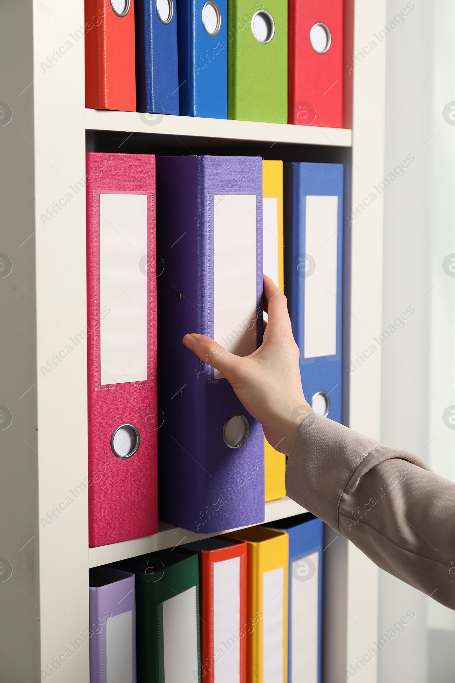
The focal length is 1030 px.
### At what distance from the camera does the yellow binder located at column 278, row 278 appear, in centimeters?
98.0 centimeters

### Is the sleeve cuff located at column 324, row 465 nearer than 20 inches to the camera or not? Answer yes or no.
No

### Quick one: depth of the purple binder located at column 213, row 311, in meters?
0.890 meters

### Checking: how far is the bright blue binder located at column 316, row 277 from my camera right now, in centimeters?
100.5 centimeters

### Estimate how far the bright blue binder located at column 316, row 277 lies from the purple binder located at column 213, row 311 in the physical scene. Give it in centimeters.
15.5 centimeters

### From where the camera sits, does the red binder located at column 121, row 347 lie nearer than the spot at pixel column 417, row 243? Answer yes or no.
Yes

